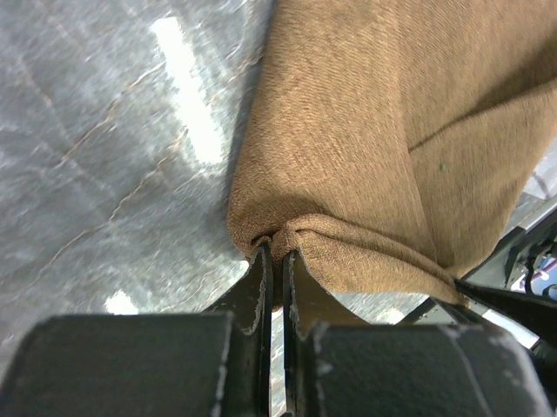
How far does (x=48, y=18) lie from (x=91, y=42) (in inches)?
0.39

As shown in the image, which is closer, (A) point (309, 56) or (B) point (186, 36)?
(B) point (186, 36)

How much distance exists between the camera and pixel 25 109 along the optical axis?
9.0 cm

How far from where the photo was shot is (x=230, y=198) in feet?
0.458

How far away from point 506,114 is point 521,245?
0.240 m

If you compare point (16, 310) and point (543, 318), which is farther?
point (543, 318)

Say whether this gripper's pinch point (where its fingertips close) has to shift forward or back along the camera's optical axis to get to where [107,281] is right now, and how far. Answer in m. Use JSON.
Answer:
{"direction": "back", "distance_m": 0.023}

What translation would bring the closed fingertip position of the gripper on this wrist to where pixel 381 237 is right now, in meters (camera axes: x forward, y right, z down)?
(0.047, 0.058, -0.003)

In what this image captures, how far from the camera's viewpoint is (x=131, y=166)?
4.41 inches

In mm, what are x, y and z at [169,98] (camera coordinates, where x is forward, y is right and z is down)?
(109, -37, -36)

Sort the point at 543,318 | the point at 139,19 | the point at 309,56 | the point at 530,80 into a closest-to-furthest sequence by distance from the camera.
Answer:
the point at 139,19 < the point at 309,56 < the point at 543,318 < the point at 530,80

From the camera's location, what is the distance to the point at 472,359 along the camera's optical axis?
3.1 centimetres

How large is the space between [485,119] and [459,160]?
0.028m

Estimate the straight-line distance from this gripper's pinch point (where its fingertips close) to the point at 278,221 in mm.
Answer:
14

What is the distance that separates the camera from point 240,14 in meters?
0.109

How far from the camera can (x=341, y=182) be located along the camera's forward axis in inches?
6.59

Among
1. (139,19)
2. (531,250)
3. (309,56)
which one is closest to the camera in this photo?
(139,19)

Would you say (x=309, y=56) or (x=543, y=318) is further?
(x=543, y=318)

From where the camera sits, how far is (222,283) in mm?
159

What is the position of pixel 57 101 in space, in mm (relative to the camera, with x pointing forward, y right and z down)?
(93, -62, -30)

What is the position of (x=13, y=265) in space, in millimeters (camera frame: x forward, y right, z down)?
(105, -84, 17)

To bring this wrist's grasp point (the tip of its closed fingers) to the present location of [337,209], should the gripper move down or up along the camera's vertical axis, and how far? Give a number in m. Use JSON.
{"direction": "up", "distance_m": 0.019}

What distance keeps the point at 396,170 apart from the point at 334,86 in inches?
2.77

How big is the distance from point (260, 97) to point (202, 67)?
0.079ft

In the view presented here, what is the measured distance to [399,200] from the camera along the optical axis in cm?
20.0

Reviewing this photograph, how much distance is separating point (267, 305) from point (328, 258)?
0.288ft

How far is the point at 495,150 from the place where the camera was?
22.1 cm
